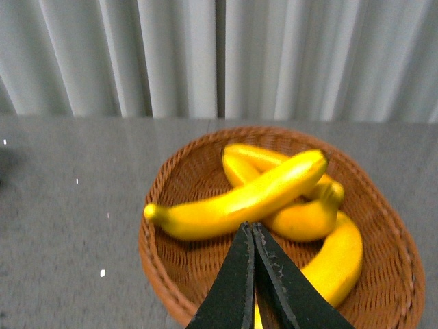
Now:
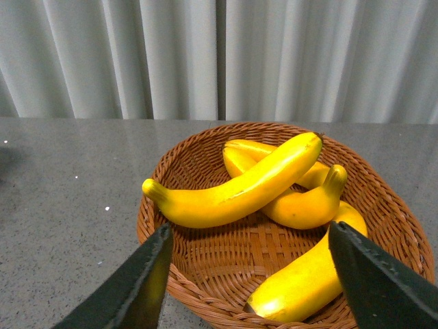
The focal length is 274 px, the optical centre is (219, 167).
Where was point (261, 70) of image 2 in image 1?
[261, 68]
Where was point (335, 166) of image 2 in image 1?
[333, 184]
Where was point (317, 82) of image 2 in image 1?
[318, 80]
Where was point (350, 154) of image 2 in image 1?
[348, 163]
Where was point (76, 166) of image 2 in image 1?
[77, 169]
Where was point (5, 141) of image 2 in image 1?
[4, 141]
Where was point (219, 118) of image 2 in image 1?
[218, 115]
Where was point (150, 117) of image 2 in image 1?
[149, 114]
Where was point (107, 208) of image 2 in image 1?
[108, 215]
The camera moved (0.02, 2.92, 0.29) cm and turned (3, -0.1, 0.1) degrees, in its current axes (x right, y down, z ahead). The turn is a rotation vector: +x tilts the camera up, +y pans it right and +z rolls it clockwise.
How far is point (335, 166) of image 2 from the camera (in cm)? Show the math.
Same point in image 1: (333, 184)
Lens distortion: small
Corrected for the turn = (333, 184) rotated by (-3, 0.1, -0.1) degrees = (334, 198)
Parallax in y = 198 - 166 = 32 px
Pixels from centre = 198 - 167 = 31 px
Depth = (focal length * move down - pixels from centre * move ahead) / parallax = (274 * 2.92 - 31 * 0.29) / 32 = (800.08 - 8.99) / 32 = 791.09 / 32 = 24.7 cm
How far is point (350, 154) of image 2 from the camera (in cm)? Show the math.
Same point in image 1: (348, 163)
Lens distortion: small
Corrected for the turn = (348, 163) rotated by (-3, 0.1, -0.1) degrees = (349, 177)
Parallax in y = 177 - 154 = 23 px
Pixels from centre = 177 - 167 = 10 px
Depth = (focal length * move down - pixels from centre * move ahead) / parallax = (274 * 2.92 - 10 * 0.29) / 23 = (800.08 - 2.9) / 23 = 797.18 / 23 = 34.7 cm
